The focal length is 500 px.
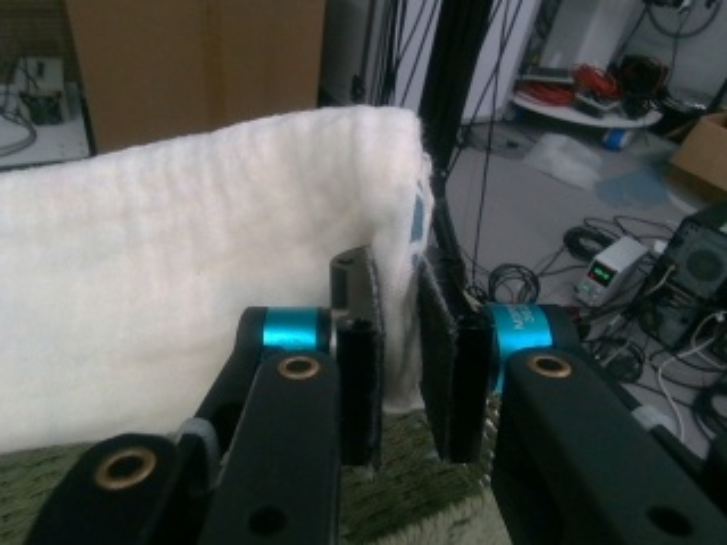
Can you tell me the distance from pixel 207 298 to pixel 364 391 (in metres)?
0.08

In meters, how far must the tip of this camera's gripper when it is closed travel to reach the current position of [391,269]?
0.01

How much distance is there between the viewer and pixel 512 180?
2149mm

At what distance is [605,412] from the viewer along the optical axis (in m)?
0.06

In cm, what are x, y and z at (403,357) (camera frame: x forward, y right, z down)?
(10.4, 0.8, 1.8)

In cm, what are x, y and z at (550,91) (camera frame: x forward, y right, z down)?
(253.5, 94.7, -91.6)

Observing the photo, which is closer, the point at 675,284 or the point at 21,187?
the point at 21,187

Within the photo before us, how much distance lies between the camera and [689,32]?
263.2 centimetres

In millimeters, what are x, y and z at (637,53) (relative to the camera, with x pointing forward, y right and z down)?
(2848, 1550, -1245)

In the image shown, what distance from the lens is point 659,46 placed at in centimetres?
275.0

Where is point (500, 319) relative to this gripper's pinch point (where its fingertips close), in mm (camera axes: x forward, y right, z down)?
(-30, 19, 1)

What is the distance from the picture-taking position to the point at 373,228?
0.11 metres

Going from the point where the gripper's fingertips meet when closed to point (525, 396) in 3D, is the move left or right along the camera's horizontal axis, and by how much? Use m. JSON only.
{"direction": "right", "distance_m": 0.017}

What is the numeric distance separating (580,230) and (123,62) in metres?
1.63

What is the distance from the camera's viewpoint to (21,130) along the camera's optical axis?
1.61 metres

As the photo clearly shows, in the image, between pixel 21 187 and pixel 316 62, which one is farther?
pixel 316 62

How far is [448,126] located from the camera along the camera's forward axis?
3.948ft

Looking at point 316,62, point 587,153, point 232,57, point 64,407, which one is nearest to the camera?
point 64,407

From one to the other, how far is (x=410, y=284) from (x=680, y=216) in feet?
7.84

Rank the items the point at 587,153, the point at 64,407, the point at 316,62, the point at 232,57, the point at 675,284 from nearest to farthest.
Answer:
1. the point at 64,407
2. the point at 675,284
3. the point at 232,57
4. the point at 316,62
5. the point at 587,153

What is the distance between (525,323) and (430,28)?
4.108 ft

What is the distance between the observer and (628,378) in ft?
4.37

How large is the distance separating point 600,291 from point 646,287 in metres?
0.12

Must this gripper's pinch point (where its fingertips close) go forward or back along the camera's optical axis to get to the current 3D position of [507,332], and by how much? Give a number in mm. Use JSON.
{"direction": "back", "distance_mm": 32}

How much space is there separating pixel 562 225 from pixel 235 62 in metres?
1.32

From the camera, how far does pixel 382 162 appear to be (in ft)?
0.38

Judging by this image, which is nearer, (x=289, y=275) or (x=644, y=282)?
(x=289, y=275)
